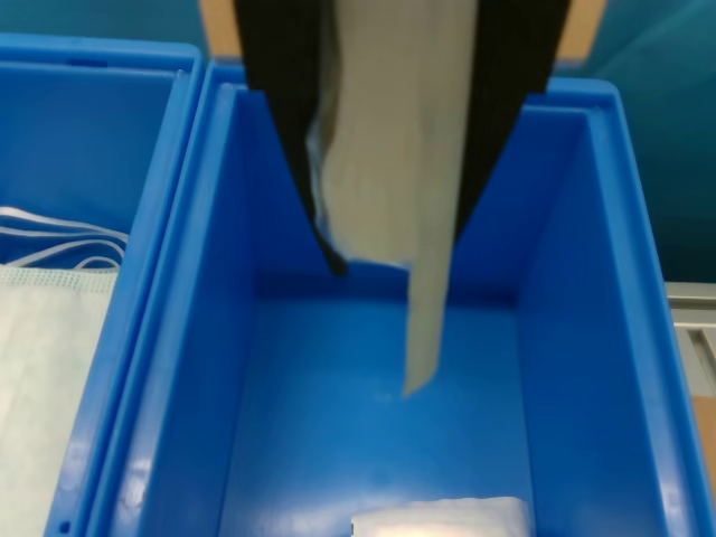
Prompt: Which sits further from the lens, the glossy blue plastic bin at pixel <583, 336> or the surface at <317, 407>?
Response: The surface at <317, 407>.

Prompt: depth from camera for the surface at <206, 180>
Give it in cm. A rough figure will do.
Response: Approximately 24 centimetres.

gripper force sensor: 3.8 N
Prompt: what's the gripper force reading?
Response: 3.8 N

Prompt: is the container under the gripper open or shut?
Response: open

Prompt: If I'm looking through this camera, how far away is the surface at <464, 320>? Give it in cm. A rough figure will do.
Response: Approximately 35 centimetres.

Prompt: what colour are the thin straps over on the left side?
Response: white

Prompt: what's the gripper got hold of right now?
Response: something pale and whitish, with a strip hanging down

